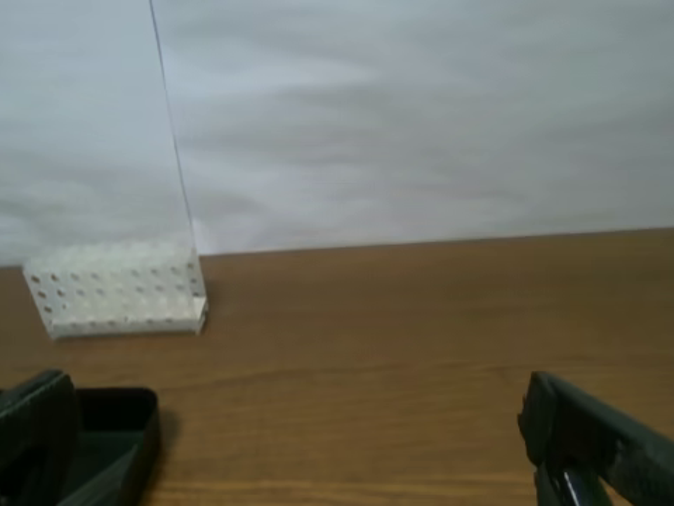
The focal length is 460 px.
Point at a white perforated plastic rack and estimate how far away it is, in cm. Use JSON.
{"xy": [124, 287], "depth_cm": 48.8}
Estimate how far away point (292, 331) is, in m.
0.497
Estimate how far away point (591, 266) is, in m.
0.562
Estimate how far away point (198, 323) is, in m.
0.505
